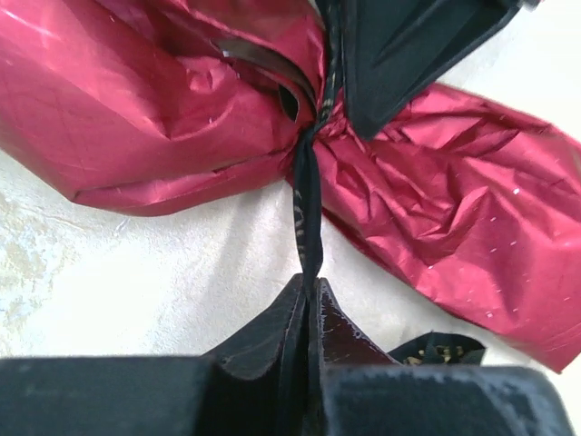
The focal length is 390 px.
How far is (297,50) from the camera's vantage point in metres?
0.145

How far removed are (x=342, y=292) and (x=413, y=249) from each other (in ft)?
0.155

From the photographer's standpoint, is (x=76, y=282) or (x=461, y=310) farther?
(x=76, y=282)

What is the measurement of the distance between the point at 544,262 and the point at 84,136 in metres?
0.168

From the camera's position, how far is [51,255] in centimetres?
19.5

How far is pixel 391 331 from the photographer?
7.66 inches

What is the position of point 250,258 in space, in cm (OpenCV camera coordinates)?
(-1.9, 2.0, 19.6)

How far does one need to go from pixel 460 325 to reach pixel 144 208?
160 millimetres

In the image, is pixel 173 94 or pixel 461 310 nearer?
pixel 173 94

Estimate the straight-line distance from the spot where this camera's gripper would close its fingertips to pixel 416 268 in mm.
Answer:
49

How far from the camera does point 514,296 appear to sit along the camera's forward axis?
152 millimetres

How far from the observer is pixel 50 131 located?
121 millimetres

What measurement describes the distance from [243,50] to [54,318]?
0.151 meters

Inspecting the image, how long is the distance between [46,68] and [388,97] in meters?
0.120

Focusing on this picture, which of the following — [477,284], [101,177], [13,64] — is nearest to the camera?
[13,64]

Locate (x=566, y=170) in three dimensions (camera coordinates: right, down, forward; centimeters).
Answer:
(11.1, -1.9, 14.6)

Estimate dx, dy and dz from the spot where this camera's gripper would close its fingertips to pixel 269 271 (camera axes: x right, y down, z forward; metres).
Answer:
(-0.018, 0.001, 0.048)

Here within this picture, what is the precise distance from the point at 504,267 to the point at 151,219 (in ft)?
0.533

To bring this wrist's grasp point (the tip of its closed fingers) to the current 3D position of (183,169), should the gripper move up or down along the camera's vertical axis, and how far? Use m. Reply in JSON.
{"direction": "up", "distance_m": 0.042}

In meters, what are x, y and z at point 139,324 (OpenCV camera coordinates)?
(-0.071, 0.051, 0.193)

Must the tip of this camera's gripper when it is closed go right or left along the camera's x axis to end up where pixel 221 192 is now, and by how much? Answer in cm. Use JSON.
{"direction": "left", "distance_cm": 3.5}

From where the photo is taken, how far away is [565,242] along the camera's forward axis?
0.144 metres

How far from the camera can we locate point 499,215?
0.151m

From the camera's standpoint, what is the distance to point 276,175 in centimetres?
17.0

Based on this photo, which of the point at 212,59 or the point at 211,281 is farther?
the point at 211,281

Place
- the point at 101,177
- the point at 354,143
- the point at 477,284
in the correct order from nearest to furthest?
the point at 101,177
the point at 477,284
the point at 354,143

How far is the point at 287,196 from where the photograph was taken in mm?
199
